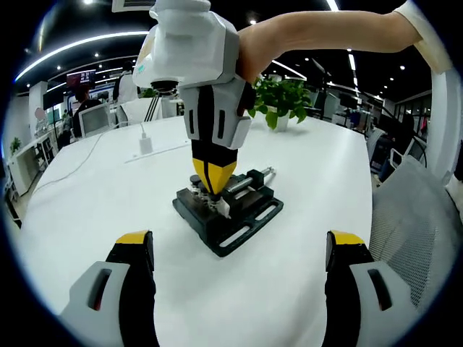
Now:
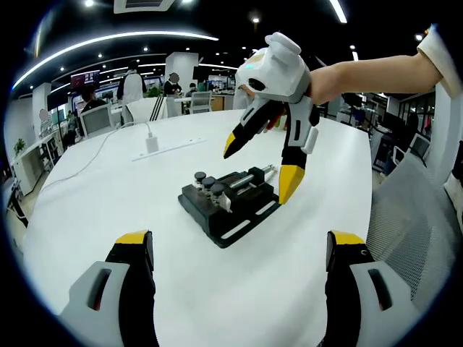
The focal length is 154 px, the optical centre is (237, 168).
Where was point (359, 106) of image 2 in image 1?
[355, 108]
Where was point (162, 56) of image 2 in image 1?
hidden
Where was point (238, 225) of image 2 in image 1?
[237, 231]
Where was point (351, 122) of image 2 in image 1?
[347, 124]
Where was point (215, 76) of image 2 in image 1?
hidden
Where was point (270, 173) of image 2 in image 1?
[269, 176]
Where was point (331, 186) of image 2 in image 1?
[330, 188]
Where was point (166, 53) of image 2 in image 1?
hidden
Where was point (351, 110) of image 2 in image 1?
[347, 112]
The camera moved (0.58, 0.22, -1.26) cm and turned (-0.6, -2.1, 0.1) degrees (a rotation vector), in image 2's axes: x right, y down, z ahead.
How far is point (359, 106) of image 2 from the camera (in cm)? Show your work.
In image 1: (355, 108)
Lens distortion: too large to triangulate
Depth by eye ≈ 343.8 cm
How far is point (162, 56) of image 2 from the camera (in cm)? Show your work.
In image 1: hidden, so can't triangulate
Depth by eye ≈ 417.9 cm
